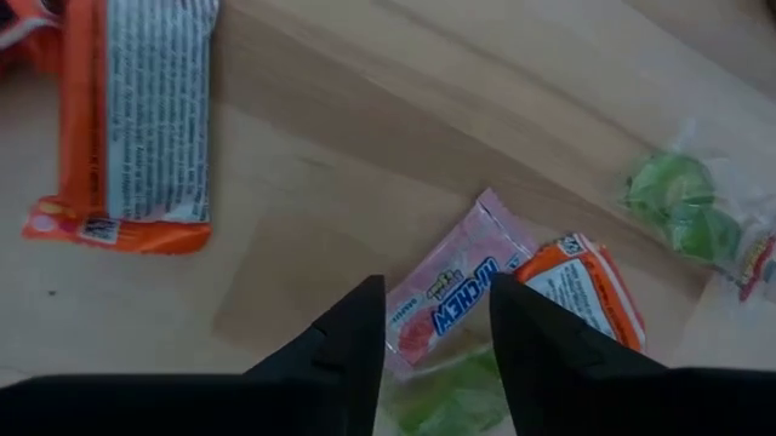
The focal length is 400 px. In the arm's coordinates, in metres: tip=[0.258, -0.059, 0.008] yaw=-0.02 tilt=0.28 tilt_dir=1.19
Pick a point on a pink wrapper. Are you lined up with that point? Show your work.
Pink wrapper: pixel (489, 246)
Where the gripper would land: (417, 271)
Offset right in the image ≈ 0.024 m
Offset up in the image ≈ 0.007 m
Image right, in the arm's axes = (cos(yaw), sin(yaw)) = (cos(-0.02), sin(-0.02)) = (1.000, -0.020)
Image up, in the arm's axes = (-sin(yaw), cos(yaw)) = (0.020, 1.000)
Move = offset right · image right + offset up · image up = 0.024 · (1.000, -0.020) + 0.007 · (0.020, 1.000) = (0.024, 0.007) m
Goal = tip + move = (0.258, -0.059) + (0.024, 0.007) = (0.282, -0.052) m
Distance to move = √(0.024² + 0.007²) = 0.025 m
Lined up (within 0.02 m)? 0.025 ≥ 0.02, so no
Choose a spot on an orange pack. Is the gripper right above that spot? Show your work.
Orange pack: pixel (130, 204)
Where the gripper would land: (417, 271)
Offset right in the image ≈ -0.079 m
Offset up in the image ≈ 0.023 m
Image right, in the arm's axes = (cos(yaw), sin(yaw)) = (cos(-0.02), sin(-0.02)) = (1.000, -0.020)
Image up, in the arm's axes = (-sin(yaw), cos(yaw)) = (0.020, 1.000)
Move = offset right · image right + offset up · image up = -0.079 · (1.000, -0.020) + 0.023 · (0.020, 1.000) = (-0.079, 0.025) m
Goal = tip + move = (0.258, -0.059) + (-0.079, 0.025) = (0.179, -0.034) m
Distance to move = √((-0.079)² + 0.025²) = 0.083 m
Lined up (within 0.02 m)? 0.083 ≥ 0.02, so no
